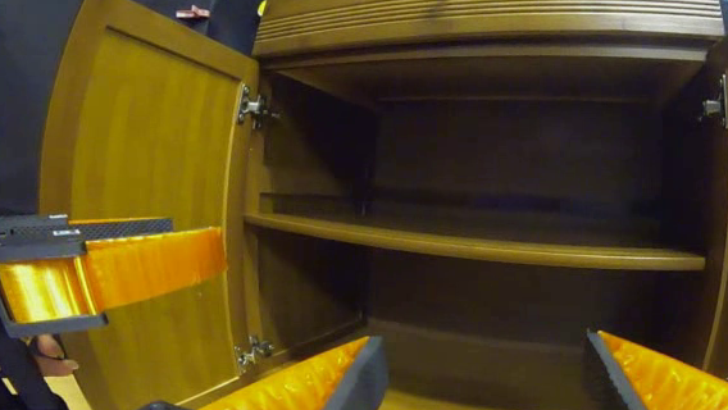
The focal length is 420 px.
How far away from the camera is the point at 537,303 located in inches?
27.06

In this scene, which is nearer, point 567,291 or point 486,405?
point 486,405

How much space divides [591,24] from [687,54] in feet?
0.332

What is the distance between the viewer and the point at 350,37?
43.9cm

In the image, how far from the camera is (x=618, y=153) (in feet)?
1.940

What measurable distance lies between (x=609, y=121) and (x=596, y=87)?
7.76 inches

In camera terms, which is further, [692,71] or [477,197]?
[477,197]

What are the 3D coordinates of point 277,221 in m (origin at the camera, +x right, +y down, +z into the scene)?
(-0.108, 0.024, 0.504)

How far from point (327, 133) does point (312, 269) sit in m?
0.256

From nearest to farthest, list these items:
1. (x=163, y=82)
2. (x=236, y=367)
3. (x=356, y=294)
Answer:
(x=163, y=82)
(x=236, y=367)
(x=356, y=294)

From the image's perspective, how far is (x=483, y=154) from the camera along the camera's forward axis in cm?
70.3

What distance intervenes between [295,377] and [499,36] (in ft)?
1.231

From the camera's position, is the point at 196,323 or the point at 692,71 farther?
the point at 196,323

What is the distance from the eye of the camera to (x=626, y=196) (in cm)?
58.7

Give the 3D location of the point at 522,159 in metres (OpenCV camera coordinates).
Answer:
(0.273, -0.088, 0.669)

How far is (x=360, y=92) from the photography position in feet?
2.123

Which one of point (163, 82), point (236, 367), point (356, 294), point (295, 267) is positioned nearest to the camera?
point (163, 82)

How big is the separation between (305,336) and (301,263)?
149 mm

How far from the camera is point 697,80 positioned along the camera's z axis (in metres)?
0.294

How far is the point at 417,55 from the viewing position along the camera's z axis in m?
0.412

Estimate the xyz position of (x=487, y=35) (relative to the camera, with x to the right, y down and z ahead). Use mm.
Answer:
(116, -190, 360)

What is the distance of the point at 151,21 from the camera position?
1.189ft

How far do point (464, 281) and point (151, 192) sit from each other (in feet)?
1.868
